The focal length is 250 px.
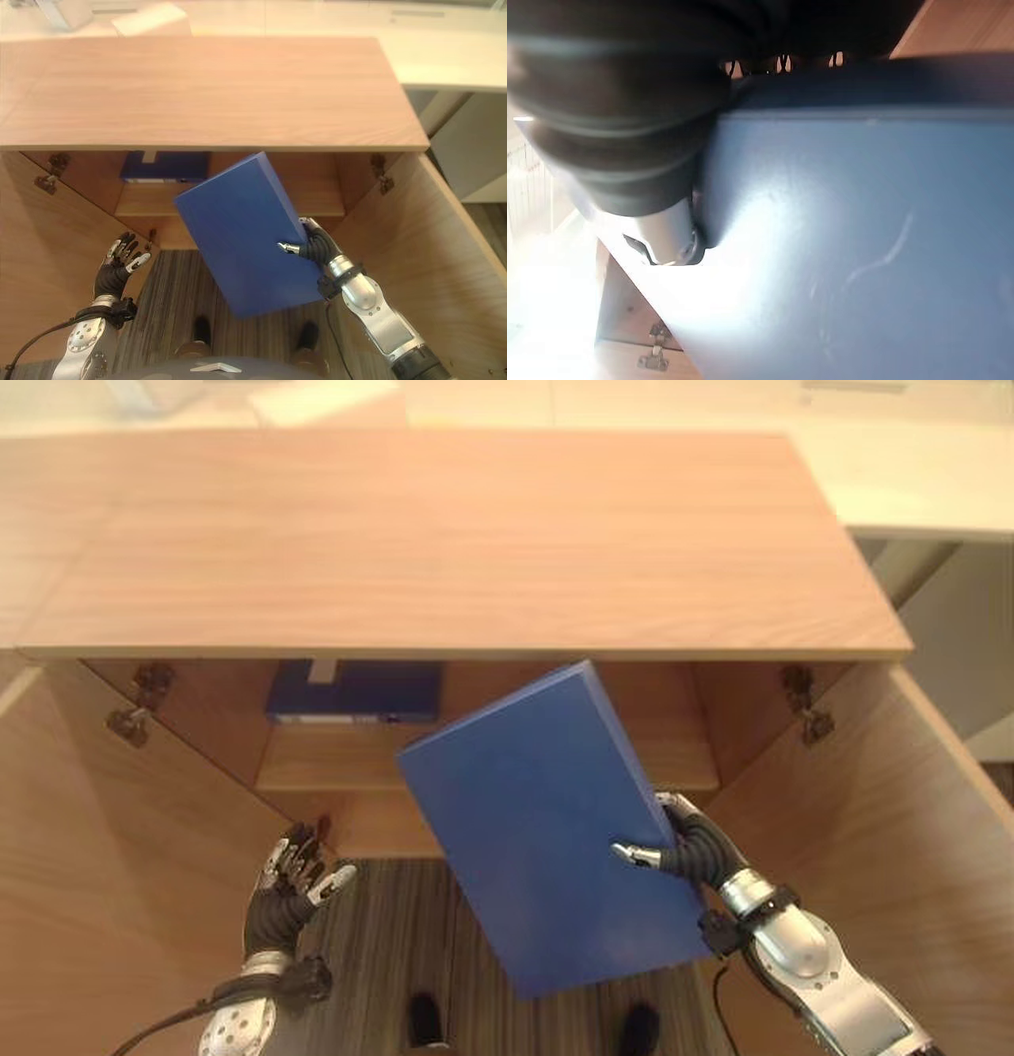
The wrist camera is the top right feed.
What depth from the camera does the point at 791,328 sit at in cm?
8.5

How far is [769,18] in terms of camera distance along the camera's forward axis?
0.204 feet

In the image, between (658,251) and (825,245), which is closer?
(825,245)

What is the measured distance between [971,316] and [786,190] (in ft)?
0.150

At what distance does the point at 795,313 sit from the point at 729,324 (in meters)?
0.039

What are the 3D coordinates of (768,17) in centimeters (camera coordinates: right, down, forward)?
(0.5, -4.6, 6.2)

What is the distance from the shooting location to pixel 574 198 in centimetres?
11.8

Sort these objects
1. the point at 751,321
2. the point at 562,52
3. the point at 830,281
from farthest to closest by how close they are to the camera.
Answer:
1. the point at 751,321
2. the point at 830,281
3. the point at 562,52

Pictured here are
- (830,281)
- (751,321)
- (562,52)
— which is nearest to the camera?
(562,52)

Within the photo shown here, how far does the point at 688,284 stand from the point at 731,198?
55mm

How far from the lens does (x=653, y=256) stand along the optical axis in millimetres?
87

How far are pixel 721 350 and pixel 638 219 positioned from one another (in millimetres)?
85

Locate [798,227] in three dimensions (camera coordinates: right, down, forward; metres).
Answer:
(0.013, 0.007, 0.064)

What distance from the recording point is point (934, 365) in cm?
6.1

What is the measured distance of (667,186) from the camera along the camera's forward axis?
0.070m

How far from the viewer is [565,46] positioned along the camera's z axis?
4.5cm

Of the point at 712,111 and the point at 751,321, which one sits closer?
the point at 712,111

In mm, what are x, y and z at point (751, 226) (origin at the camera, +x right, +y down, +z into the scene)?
(1, 7, 72)

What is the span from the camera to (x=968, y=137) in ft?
0.128

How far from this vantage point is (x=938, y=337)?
0.057m

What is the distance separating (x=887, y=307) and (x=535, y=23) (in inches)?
3.66

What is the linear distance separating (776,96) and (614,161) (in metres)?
0.042

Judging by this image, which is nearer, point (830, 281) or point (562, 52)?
point (562, 52)
